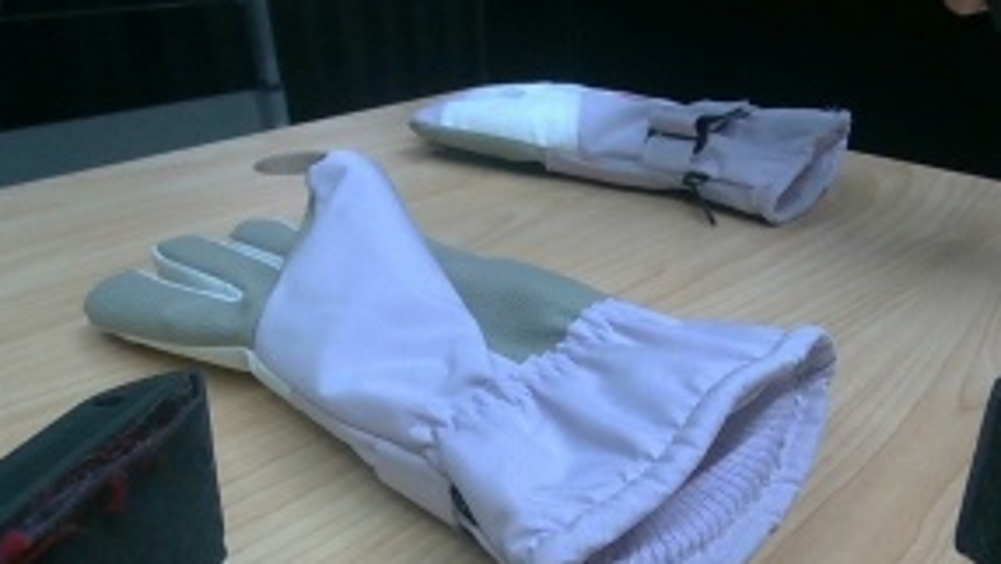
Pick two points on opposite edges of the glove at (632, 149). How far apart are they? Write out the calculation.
Actual span ≈ 24.2 cm
Edge pixels: (414, 128), (839, 170)
Span in pixels = √((839 - 414)² + (170 - 128)²) = 427 px
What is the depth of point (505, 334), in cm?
22.1
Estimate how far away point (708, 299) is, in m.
0.297
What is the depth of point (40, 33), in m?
1.350
